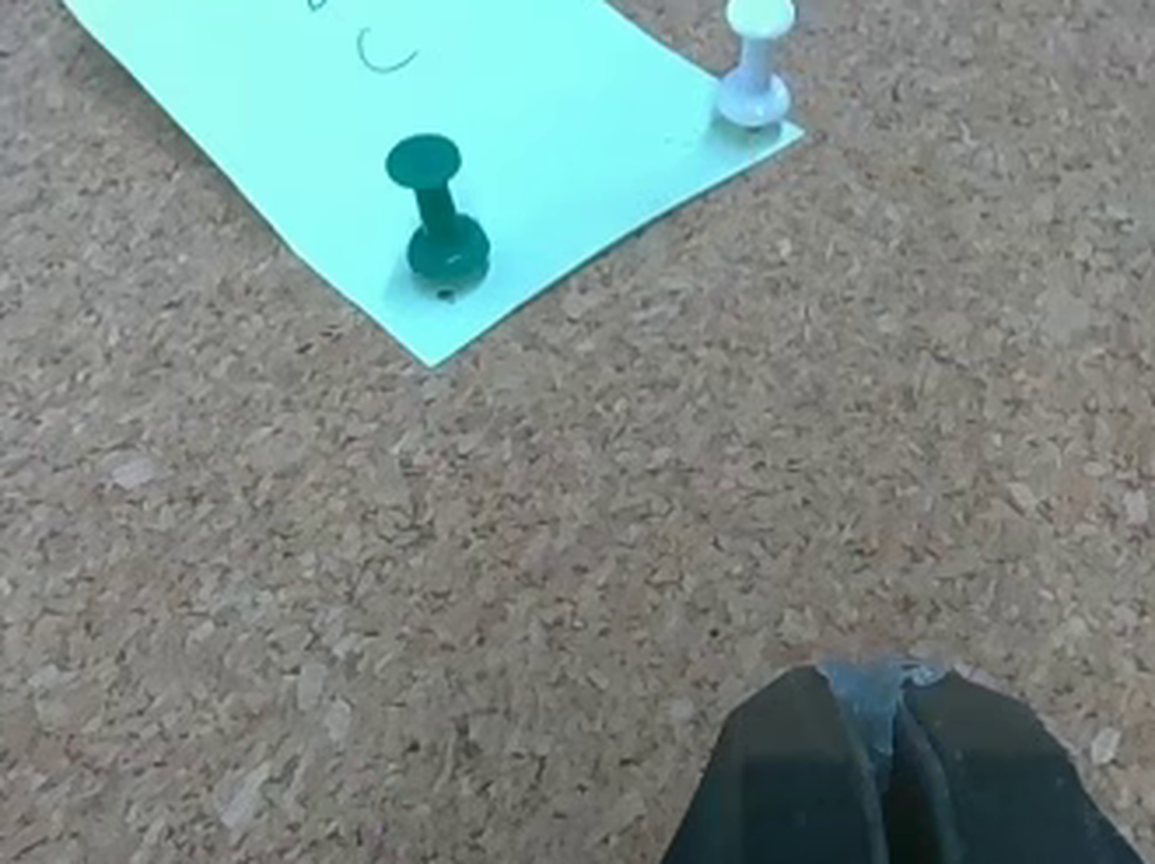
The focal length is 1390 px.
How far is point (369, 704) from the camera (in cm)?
10.8
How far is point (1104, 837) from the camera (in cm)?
7.8
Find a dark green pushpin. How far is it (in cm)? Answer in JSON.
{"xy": [449, 250], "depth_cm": 13.1}
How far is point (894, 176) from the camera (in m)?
0.14
